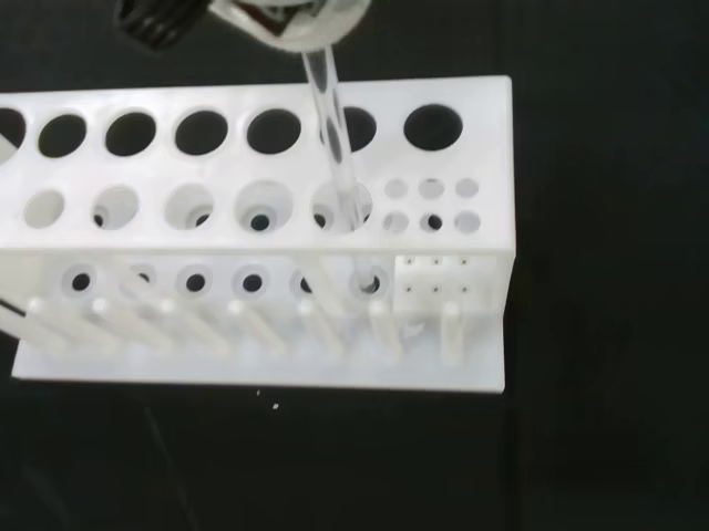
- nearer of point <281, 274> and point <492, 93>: point <492, 93>
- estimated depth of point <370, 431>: 29.7 centimetres
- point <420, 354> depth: 30.1 centimetres
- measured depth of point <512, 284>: 31.4 centimetres
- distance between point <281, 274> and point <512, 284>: 10.9 centimetres
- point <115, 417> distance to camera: 31.4 centimetres
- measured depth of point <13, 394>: 32.5 centimetres
